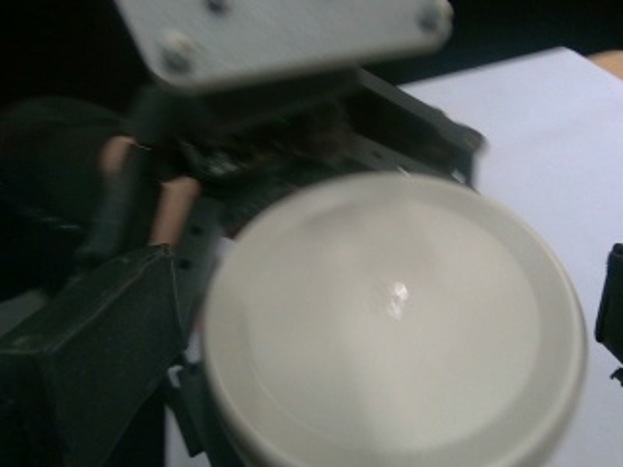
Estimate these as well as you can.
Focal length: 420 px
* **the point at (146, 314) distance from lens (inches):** 3.1
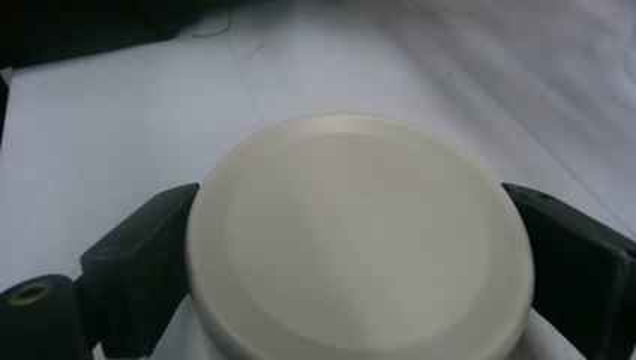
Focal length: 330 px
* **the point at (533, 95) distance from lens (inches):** 5.2
